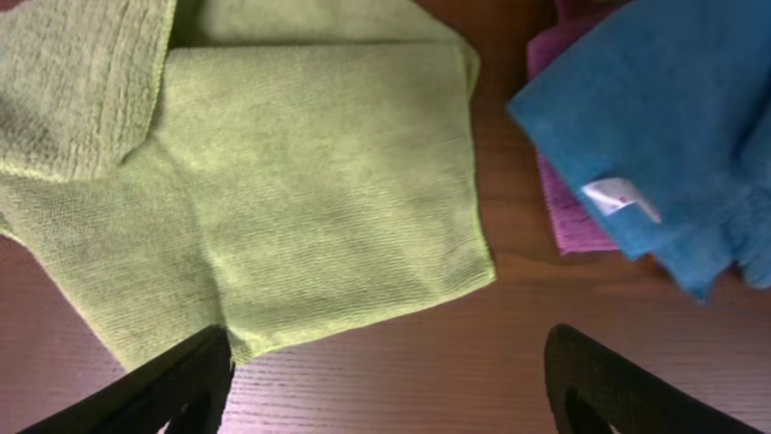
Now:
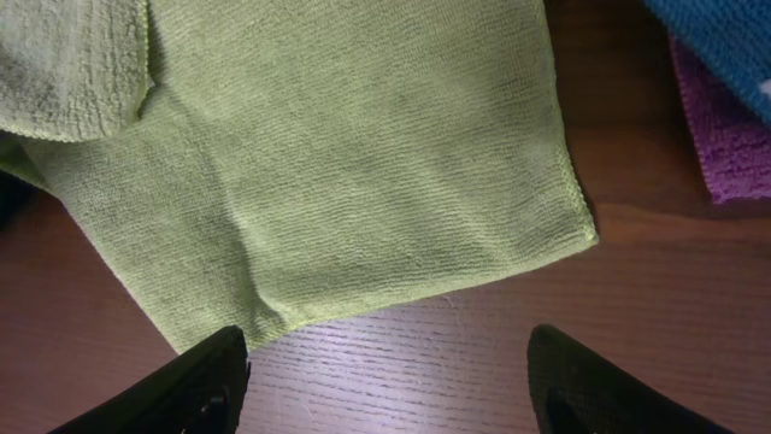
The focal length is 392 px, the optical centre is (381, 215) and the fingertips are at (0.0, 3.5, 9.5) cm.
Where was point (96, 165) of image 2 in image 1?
[69, 203]
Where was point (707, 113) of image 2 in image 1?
[557, 199]
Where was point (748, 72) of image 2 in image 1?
[577, 179]
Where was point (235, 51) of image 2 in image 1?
[236, 120]
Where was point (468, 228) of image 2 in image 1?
[411, 268]
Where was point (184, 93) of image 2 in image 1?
[175, 146]
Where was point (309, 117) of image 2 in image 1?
[289, 177]
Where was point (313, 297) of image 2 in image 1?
[283, 325]
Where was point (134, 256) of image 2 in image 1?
[104, 292]
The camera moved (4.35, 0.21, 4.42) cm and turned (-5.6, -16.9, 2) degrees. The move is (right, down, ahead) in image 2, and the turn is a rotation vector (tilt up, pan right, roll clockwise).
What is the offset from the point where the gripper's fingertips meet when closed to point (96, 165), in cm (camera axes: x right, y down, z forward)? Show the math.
In image 1: (69, 203)
Lens distortion: small
With the camera's turn undone = (69, 203) rotated by (5.6, 16.9, -2) degrees = (224, 177)
Disparity in x = 224 - 96 = 128 px
Pixels from centre = 224 - 381 = -157 px
Depth = (focal length * move right - pixels from centre * move ahead) / disparity = (392 * 4.35 - (-157) * 4.42) / 128 = (1705.2 - (-693.94)) / 128 = 2399.14 / 128 = 18.7 cm
Right of the camera = (x - centre x) * depth / focal length = (96 - 381) * 18.7 / 392 = -13.6 cm
Down from the camera = (y - centre y) * depth / focal length = (165 - 215) * 18.7 / 392 = -2.4 cm
From the fingertips = (right, down, depth) - fingertips = (-13.6, -2.4, 18.7) - (0.0, 3.5, 9.5) = (-13.6, -5.9, 9.2) cm
Would the fingertips close on that exact spot? no
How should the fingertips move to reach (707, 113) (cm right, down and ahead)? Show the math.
In image 1: (557, 199)
Lens distortion: small
With the camera's turn undone = (557, 199) rotated by (5.6, 16.9, -2) degrees = (724, 143)
Disparity in y = 143 - 113 = 30 px
Pixels from centre = 143 - 215 = -72 px
Depth = (focal length * move down - pixels from centre * move ahead) / disparity = (392 * 0.21 - (-72) * 4.42) / 30 = (82.32 - (-318.24)) / 30 = 400.56 / 30 = 13.4 cm
Right of the camera = (x - centre x) * depth / focal length = (707 - 381) * 13.4 / 392 = 11.1 cm
Down from the camera = (y - centre y) * depth / focal length = (113 - 215) * 13.4 / 392 = -3.5 cm
From the fingertips = (right, down, depth) - fingertips = (11.1, -3.5, 13.4) - (0.0, 3.5, 9.5) = (11.1, -7.0, 3.9) cm
Would the fingertips close on that exact spot? no
